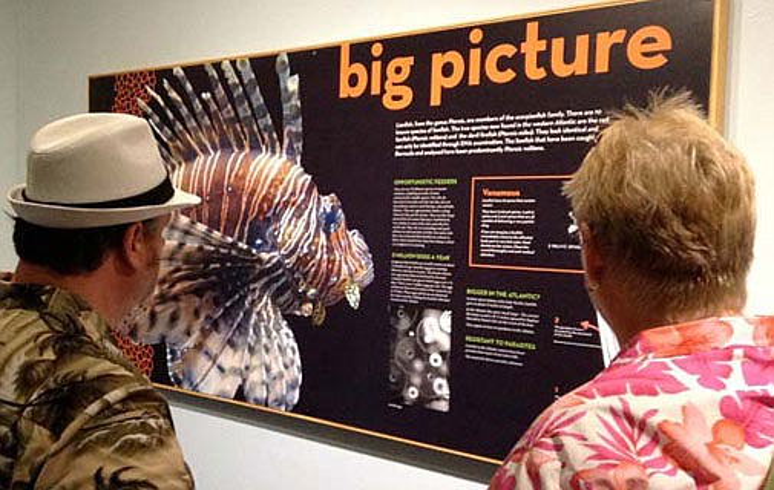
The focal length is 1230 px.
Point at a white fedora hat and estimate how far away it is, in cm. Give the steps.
Location: (95, 175)
Edges: (8, 192), (196, 196)
Apparent size = sqrt((196 - 8)^2 + (196 - 192)^2) = 188 px
Physical size ≈ 29.0 cm
Distance = focal length * physical size / apparent size = 1230 * 29.0 / 188 = 189.7 cm
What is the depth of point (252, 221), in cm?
279.4
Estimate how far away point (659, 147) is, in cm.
157.4
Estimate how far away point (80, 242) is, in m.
1.848
